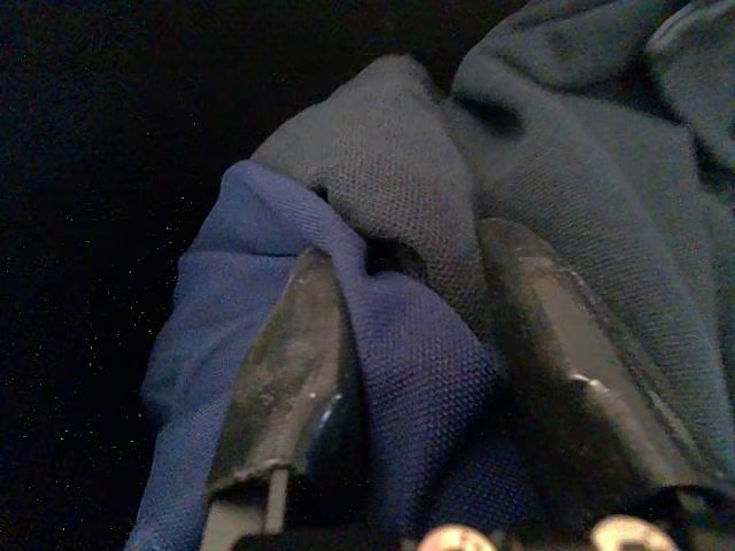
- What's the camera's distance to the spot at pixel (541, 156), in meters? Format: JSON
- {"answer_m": 0.104}
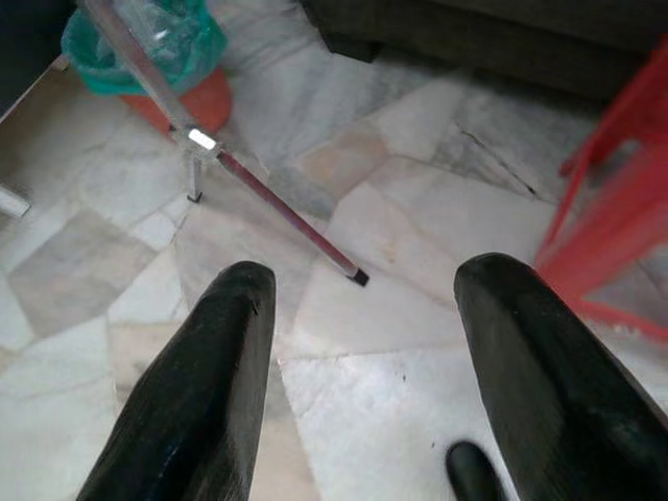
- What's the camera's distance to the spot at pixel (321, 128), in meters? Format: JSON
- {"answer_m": 0.893}
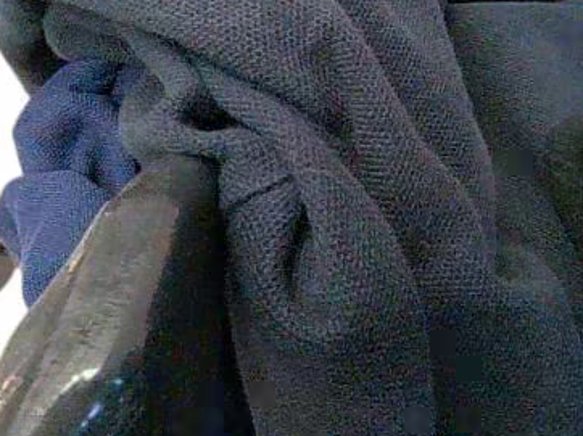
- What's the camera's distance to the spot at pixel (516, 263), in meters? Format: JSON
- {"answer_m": 0.107}
